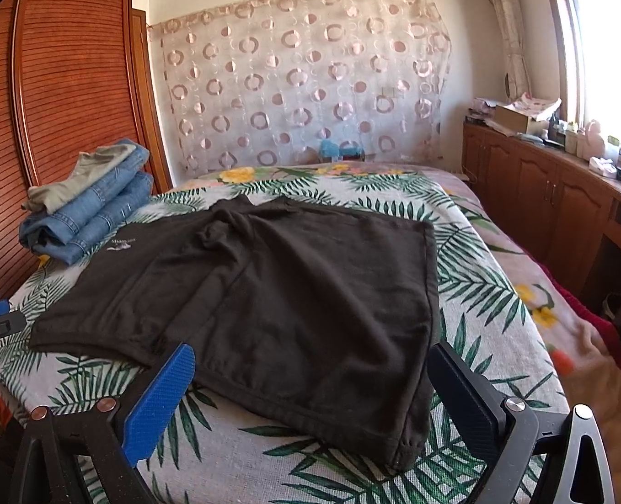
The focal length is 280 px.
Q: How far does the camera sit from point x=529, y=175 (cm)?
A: Maybe 113.4 cm.
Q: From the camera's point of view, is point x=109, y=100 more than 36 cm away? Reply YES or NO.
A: YES
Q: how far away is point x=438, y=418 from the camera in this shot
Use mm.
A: 142 mm.
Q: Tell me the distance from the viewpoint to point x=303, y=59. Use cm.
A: Maybe 171.9 cm.
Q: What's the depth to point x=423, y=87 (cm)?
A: The camera is 170.3 cm from point x=423, y=87.
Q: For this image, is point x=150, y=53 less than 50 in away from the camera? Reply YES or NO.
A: NO
